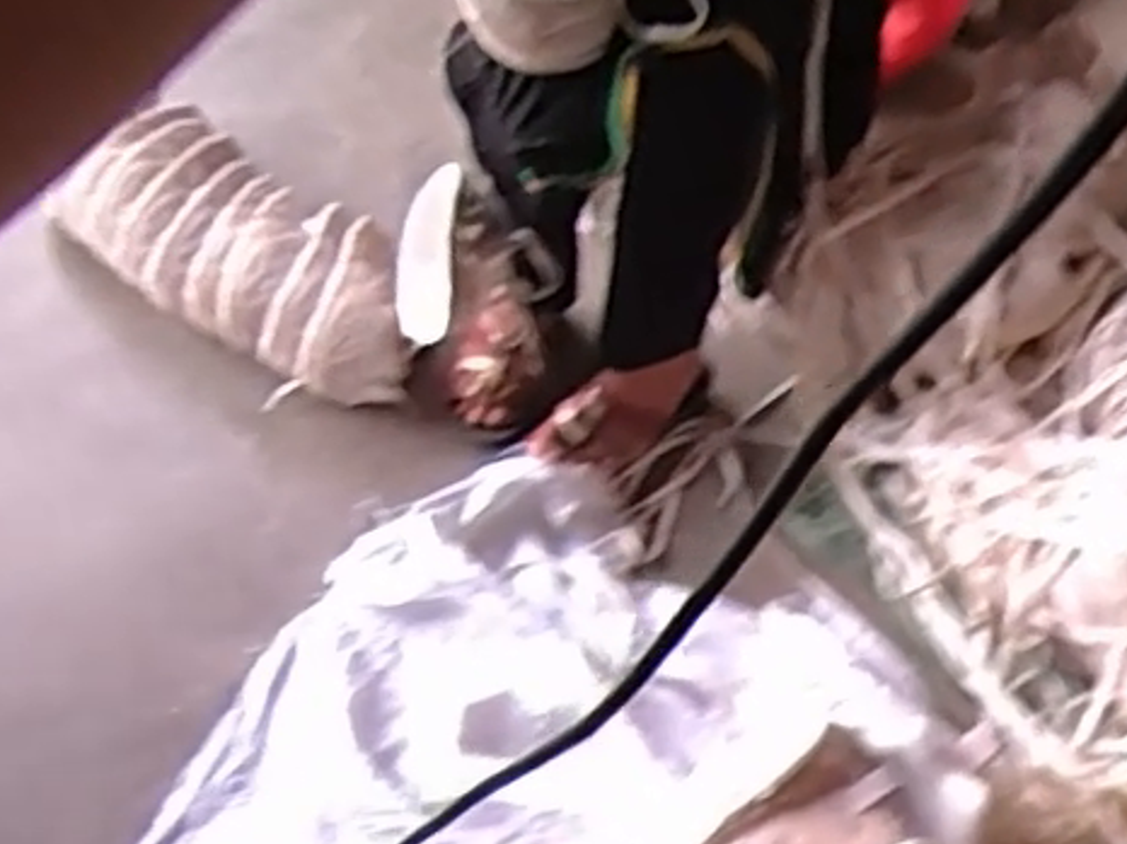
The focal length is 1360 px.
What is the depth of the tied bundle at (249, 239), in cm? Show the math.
Edge pixels: (61, 180), (403, 396)
Real span ≈ 38.9 cm
Span in pixels = √((403 − 61)² + (396 − 180)²) = 404 px
Distance from the camera = focal length × real span / span in pixels = 1360 × 38.9 / 404 = 131.0 cm
